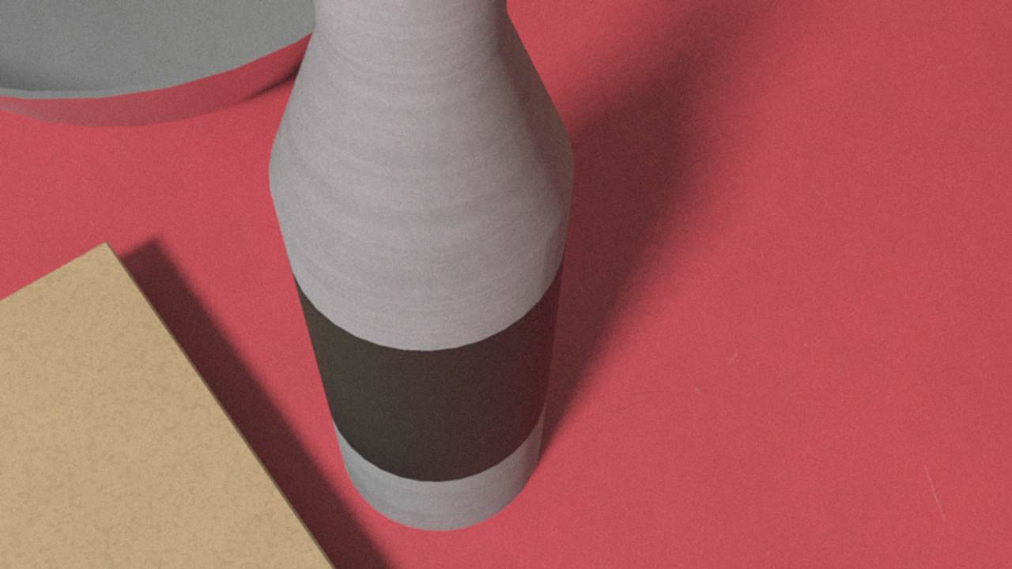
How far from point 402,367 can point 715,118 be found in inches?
8.21

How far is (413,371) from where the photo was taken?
24.3 centimetres

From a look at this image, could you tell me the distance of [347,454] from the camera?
1.038ft

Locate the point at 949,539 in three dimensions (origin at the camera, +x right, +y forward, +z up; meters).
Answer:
(0.128, 0.337, -0.074)

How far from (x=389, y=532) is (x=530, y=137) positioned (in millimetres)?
164

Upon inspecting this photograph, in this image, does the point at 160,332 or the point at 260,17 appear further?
the point at 260,17

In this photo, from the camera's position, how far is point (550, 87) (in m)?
0.42

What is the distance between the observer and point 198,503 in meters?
0.32

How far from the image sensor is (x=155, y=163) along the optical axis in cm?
39.7

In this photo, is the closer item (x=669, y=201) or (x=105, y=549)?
(x=105, y=549)

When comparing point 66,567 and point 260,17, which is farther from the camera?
point 260,17

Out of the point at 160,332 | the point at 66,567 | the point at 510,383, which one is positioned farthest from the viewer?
the point at 160,332

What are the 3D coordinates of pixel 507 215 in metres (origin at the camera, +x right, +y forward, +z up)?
(0.000, 0.210, 0.012)

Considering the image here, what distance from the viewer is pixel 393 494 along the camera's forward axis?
0.32 meters

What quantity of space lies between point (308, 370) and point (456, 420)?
104mm

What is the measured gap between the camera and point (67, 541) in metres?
0.31

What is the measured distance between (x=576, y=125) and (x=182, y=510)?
18.7 centimetres

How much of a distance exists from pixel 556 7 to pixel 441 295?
246 mm

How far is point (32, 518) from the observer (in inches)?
12.27

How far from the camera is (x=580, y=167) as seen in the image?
40.0 centimetres

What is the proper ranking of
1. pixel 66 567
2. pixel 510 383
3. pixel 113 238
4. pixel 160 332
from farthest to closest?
pixel 113 238 > pixel 160 332 > pixel 66 567 > pixel 510 383

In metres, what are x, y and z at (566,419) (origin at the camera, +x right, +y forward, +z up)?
(0.018, 0.353, -0.041)
